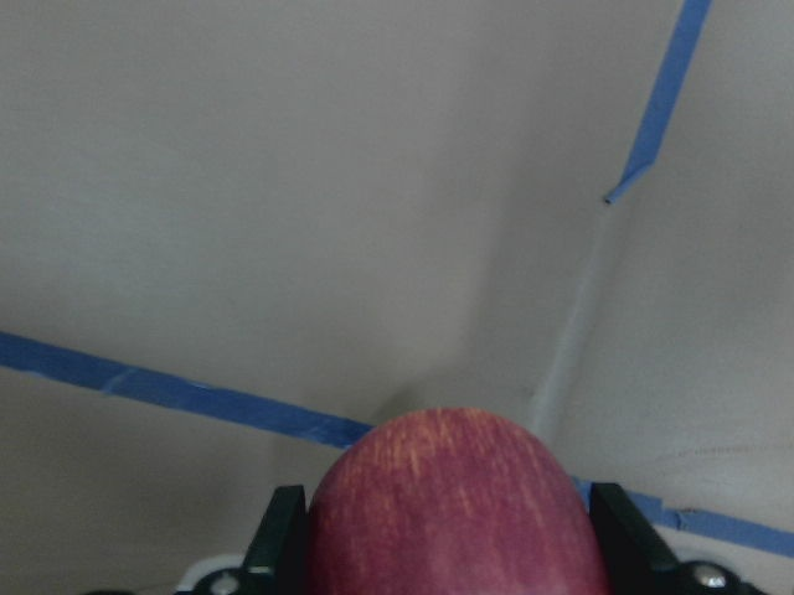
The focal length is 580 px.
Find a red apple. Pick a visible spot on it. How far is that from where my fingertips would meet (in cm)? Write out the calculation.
Where the fingertips would meet: at (444, 506), depth ~ 16.0 cm
Red apple: at (448, 502), depth ~ 11.8 cm
Forward = object depth - fingertip depth = 11.8 - 16.0 = -4.2 cm
Right of the fingertips ~ -0.3 cm
Down from the fingertips ~ -1.6 cm
Total distance = sqrt(forward**2 + right**2 + down**2) = sqrt((-4.2)**2 + (-0.3)**2 + (-1.6)**2) = 4.5 cm
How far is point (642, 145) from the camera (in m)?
0.195
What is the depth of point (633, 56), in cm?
19.1
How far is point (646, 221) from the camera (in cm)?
19.8
